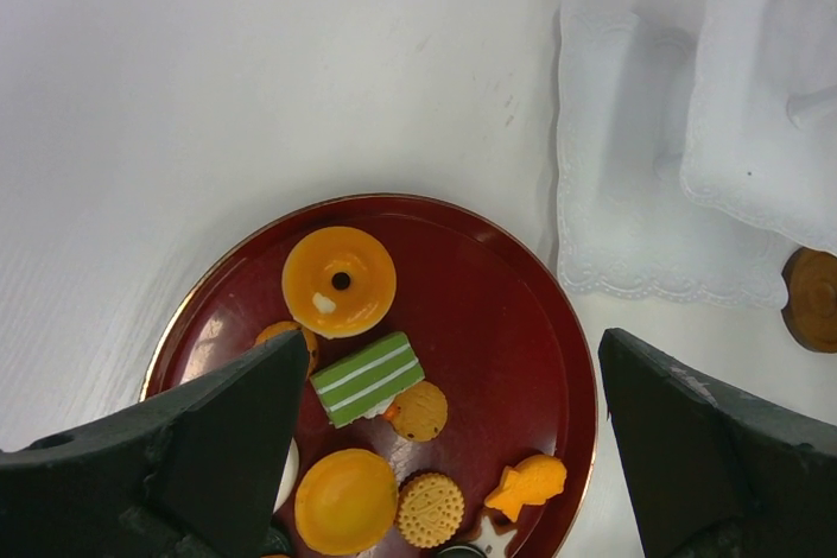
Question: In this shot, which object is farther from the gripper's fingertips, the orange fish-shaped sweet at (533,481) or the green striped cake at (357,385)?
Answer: The orange fish-shaped sweet.

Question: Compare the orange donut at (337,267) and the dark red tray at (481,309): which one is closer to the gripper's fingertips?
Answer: The orange donut.

